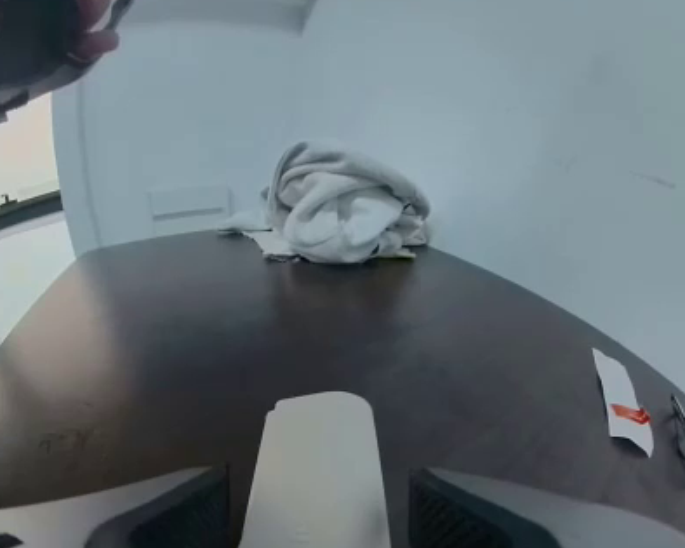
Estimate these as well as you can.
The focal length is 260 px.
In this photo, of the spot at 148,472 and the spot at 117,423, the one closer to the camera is the spot at 148,472.
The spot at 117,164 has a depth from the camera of 88.9 centimetres.
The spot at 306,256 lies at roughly 45.6 centimetres from the camera.
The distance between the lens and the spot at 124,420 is 12.5 centimetres.
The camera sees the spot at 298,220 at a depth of 42.7 centimetres.
